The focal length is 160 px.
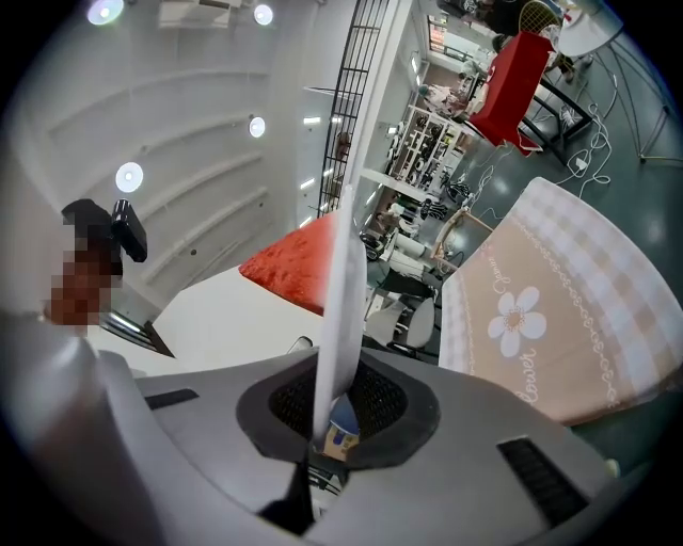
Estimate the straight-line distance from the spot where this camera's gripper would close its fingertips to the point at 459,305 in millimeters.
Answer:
641

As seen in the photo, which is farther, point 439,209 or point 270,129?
point 270,129

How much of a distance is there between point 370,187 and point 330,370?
5.552 meters

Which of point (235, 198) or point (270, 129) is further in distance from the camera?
point (235, 198)

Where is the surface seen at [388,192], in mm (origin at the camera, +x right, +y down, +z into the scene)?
(1492, -2479, 4829)

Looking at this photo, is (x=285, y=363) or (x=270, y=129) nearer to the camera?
(x=285, y=363)

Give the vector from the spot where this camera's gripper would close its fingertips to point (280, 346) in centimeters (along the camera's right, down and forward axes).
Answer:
(-85.3, 100.5, 192.7)

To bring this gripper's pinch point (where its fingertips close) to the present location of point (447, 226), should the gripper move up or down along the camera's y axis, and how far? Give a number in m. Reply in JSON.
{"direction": "up", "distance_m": 0.330}

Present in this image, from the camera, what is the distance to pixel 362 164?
3935mm

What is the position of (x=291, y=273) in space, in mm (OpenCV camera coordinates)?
(-31, 3, 98)

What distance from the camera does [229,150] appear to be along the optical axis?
3.331 metres

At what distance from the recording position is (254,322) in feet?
7.145

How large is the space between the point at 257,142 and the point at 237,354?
208.20 inches

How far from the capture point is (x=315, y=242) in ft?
0.334

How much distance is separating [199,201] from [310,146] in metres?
3.692

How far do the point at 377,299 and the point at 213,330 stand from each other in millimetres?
2591

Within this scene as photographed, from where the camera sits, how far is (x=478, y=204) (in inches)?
67.75

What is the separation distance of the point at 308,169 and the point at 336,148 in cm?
135.1

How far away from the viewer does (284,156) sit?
4406 mm

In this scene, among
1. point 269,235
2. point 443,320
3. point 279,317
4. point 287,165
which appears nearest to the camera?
point 443,320

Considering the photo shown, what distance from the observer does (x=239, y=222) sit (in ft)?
15.948

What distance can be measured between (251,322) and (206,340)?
28.37 inches

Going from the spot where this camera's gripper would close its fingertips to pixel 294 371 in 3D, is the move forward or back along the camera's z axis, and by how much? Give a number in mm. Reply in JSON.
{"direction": "back", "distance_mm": 38}

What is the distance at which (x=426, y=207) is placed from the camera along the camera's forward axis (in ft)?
10.270

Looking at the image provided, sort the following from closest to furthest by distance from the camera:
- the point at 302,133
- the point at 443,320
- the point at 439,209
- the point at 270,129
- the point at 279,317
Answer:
the point at 443,320 → the point at 279,317 → the point at 439,209 → the point at 270,129 → the point at 302,133

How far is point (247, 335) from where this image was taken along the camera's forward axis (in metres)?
2.017

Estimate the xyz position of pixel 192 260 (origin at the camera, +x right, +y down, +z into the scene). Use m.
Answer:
(-4.581, -0.266, 3.917)
